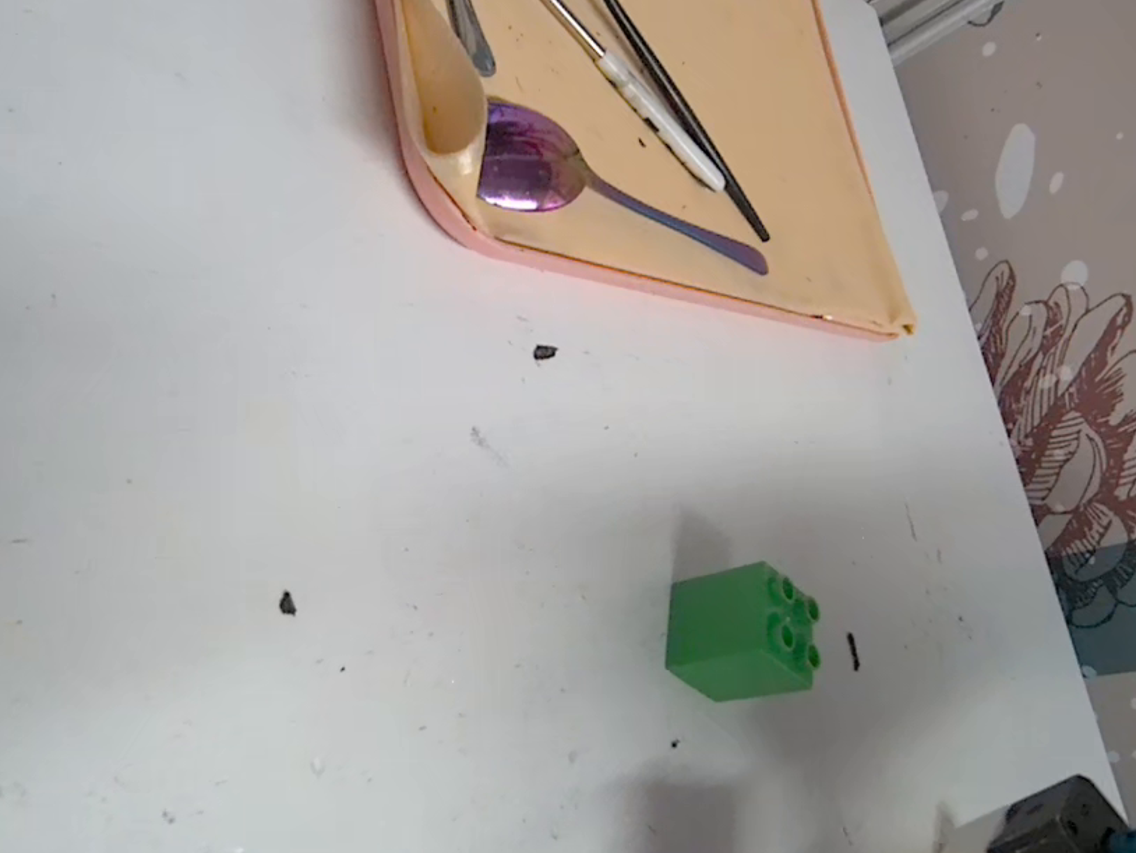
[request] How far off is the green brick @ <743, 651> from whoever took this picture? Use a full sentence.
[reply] Relative to the camera, the green brick @ <743, 651> sits at a depth of 31.0 cm.
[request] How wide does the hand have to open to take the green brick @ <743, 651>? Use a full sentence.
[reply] The breadth of the green brick @ <743, 651> is about 4.8 cm.
